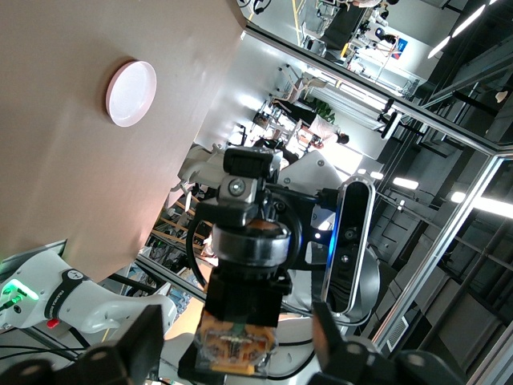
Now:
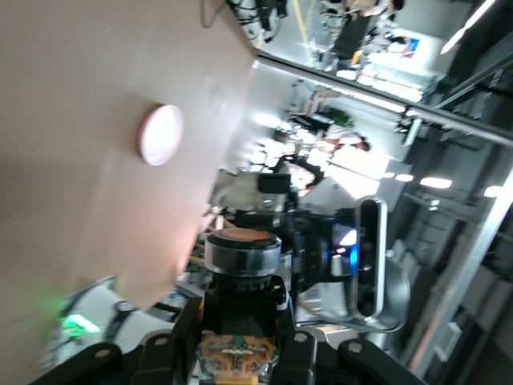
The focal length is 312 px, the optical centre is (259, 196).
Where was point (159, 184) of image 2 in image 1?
[125, 148]
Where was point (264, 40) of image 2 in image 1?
[255, 11]
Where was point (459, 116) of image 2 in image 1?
[439, 117]
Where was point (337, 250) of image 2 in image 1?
moved
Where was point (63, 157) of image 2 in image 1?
[9, 99]
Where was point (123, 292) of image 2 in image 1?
[74, 260]
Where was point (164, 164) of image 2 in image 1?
[132, 127]
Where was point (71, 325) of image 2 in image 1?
[11, 290]
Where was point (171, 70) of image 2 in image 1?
[148, 23]
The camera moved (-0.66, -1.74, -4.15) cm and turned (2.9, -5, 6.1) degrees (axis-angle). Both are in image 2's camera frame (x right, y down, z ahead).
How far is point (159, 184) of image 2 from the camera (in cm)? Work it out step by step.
In image 1: (125, 148)
Lens distortion: small
With the camera's turn undone = (125, 148) rotated by (-2.9, 5, -6.1) degrees = (153, 178)
Disparity in x = 153 - 159 = -6 px, too small to triangulate
Depth ≈ 103.5 cm
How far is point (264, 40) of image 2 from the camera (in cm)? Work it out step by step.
In image 1: (255, 11)
Lens distortion: small
With the camera's turn undone = (255, 11) rotated by (-2.9, 5, -6.1) degrees = (264, 32)
Disparity in y = 32 - 40 = -8 px, too small to triangulate
Depth ≈ 135.1 cm
